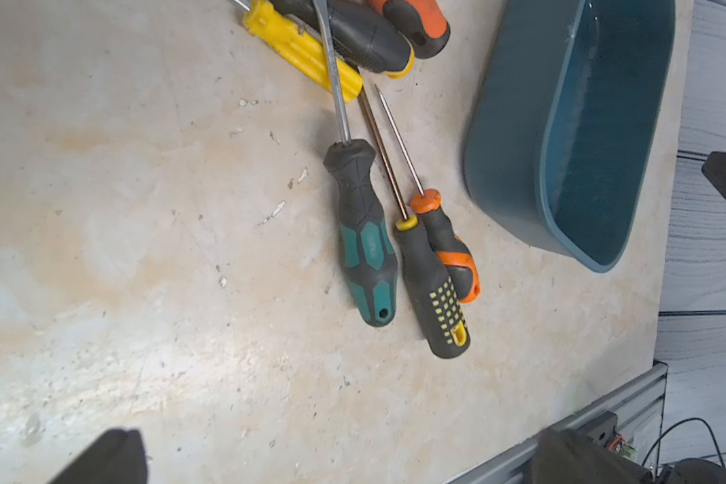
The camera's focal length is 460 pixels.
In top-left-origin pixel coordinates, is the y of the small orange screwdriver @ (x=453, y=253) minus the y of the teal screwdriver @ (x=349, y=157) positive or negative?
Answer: positive
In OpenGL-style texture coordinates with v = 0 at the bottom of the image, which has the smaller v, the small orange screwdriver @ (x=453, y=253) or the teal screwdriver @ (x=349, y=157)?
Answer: the small orange screwdriver
